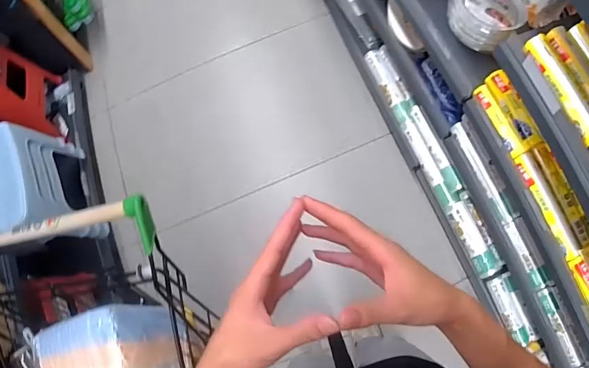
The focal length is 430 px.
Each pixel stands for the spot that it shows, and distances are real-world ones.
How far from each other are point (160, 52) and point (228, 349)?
1777 millimetres

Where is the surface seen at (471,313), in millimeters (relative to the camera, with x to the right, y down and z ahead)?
(157, 123, 356)

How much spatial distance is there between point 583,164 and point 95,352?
0.844 metres

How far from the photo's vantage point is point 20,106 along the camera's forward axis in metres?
1.245

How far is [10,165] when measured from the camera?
3.307ft

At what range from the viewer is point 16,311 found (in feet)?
3.003

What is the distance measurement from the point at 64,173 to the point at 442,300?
1.371m

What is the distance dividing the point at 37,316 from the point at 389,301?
1055 mm

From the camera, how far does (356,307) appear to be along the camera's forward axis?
0.320 metres

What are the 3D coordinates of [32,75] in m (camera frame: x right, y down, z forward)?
(-1.033, -0.372, 1.389)

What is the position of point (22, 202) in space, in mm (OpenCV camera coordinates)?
(-750, 71, 1000)

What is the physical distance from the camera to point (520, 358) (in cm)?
35.5

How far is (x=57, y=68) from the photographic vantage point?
1.588m

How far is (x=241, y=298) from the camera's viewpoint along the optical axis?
0.349 metres

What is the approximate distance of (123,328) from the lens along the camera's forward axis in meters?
0.617

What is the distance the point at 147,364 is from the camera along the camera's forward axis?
0.628 metres

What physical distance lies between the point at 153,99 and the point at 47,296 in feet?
3.290
